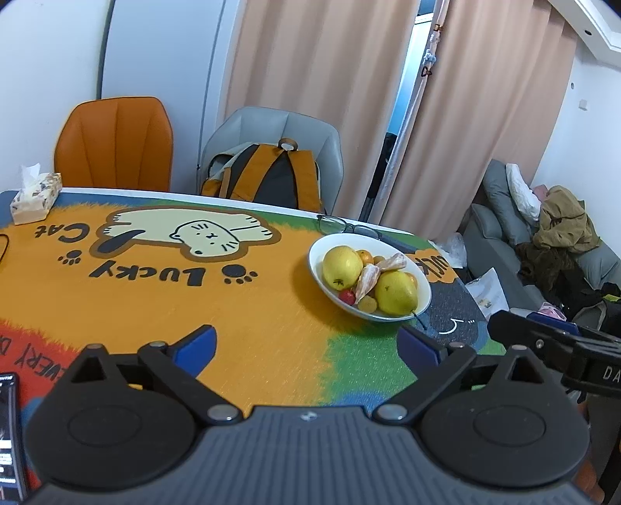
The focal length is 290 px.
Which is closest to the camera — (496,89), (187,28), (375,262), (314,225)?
(375,262)

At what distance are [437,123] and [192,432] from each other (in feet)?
6.246

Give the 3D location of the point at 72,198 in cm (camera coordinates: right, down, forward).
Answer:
(-52.5, -13.5, 47.5)

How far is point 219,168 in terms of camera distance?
844 mm

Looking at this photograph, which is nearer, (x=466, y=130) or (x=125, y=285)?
(x=125, y=285)

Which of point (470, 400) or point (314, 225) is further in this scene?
point (314, 225)

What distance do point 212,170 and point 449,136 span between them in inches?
59.50

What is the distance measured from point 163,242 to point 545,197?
2.507m

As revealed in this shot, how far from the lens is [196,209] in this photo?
54.6 cm

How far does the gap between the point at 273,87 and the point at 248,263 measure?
4.272 feet

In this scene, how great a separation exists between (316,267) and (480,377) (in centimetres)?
34.7

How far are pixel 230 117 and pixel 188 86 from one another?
10.99 inches

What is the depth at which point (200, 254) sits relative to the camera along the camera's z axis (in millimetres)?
438

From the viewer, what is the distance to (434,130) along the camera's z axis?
1.552 m

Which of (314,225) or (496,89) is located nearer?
(314,225)

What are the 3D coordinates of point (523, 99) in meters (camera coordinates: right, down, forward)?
(1.610, -1.189, 1.455)

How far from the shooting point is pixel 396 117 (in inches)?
63.22

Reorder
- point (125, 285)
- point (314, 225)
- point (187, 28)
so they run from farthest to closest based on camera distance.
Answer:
point (187, 28)
point (314, 225)
point (125, 285)

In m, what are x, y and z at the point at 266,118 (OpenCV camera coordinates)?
(-0.142, -0.483, 0.908)

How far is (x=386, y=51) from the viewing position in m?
1.287

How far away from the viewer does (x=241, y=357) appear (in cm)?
30.9

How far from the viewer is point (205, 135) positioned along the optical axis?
3.415 ft

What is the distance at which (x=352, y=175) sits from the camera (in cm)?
171.6
